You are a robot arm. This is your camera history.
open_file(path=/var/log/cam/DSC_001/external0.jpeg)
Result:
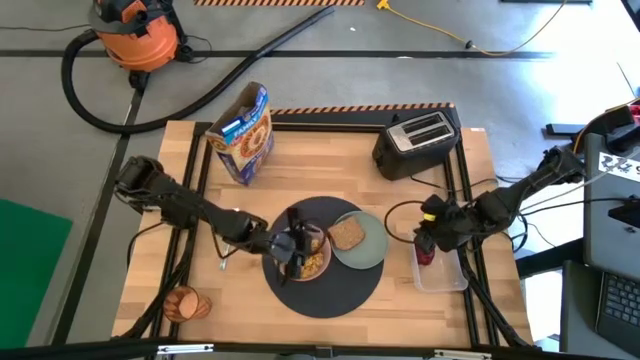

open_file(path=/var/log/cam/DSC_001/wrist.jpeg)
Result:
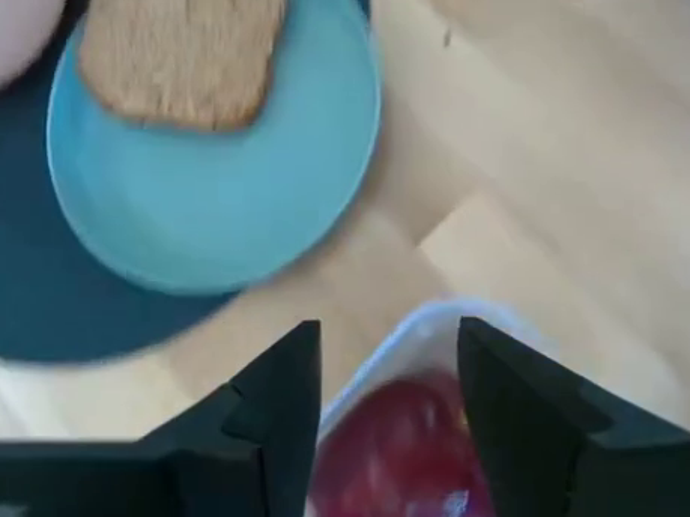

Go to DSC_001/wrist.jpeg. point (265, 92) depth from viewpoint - 0.258 m
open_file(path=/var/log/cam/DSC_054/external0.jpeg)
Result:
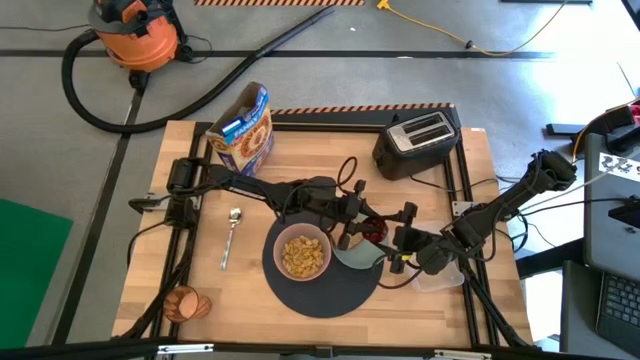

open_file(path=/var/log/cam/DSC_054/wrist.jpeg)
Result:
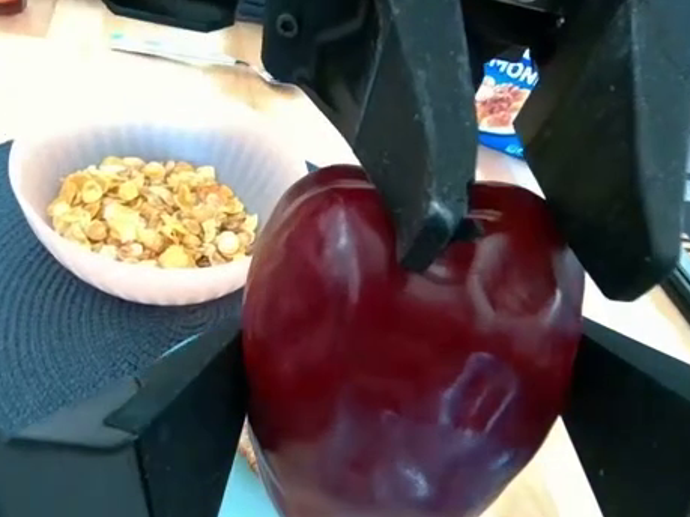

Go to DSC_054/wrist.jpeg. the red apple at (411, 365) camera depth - 0.078 m
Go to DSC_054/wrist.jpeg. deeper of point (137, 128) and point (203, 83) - Point (203, 83)
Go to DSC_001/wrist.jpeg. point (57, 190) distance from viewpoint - 0.260 m
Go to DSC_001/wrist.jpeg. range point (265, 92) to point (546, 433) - 0.232 m
